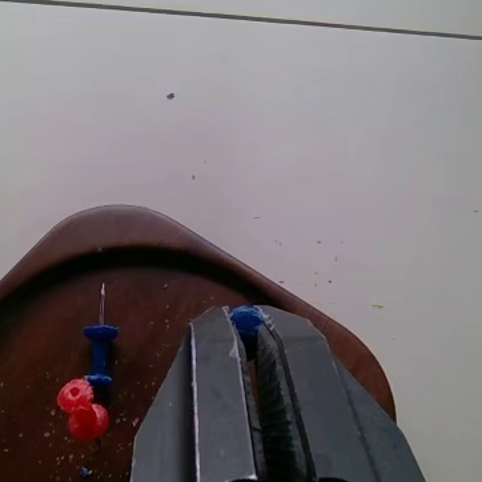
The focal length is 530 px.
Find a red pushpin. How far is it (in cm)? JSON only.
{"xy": [89, 420], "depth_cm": 11.1}
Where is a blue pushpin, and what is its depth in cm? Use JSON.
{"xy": [101, 333], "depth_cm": 12.6}
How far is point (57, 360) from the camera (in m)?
0.125
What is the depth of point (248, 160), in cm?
16.0
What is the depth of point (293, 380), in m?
0.068
